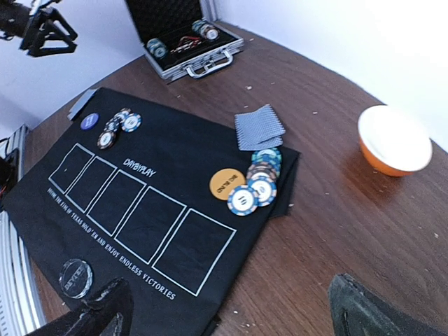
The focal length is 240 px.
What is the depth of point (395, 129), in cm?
30.0
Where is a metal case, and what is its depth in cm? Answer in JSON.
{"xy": [165, 20], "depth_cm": 56.7}
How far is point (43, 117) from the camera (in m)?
0.584
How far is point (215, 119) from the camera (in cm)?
40.8
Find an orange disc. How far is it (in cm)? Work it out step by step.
Pixel: (227, 178)
Endpoints: (213, 193), (238, 171)
Size in pixels = √((238 - 213)² + (193 - 171)²) = 33 px
True size ≈ 4.8 cm
Distance = focal length · true size / size in pixels = 240 · 4.8 / 33 = 34.9 cm
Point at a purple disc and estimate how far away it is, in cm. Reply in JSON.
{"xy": [91, 120], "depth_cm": 46.0}
